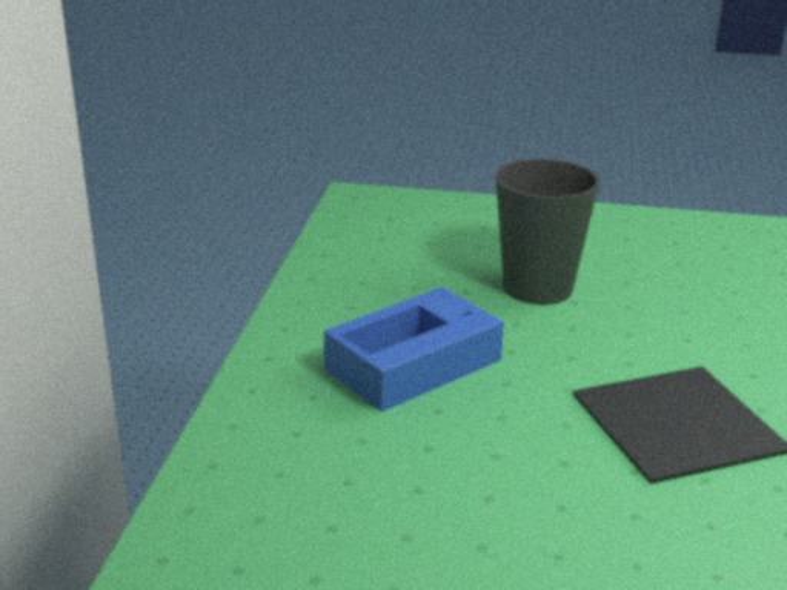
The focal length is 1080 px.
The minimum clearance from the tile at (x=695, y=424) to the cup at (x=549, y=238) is 0.127 m.
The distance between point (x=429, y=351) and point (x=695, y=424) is 0.191 m.
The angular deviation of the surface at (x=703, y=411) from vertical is 90°.
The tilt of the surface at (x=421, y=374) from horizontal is 90°.
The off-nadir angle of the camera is 62°.
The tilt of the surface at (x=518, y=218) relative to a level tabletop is 83°.
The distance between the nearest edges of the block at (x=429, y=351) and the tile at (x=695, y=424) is 0.067 m.
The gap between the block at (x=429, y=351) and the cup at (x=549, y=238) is 0.071 m.
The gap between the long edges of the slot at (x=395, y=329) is 0.035 m.
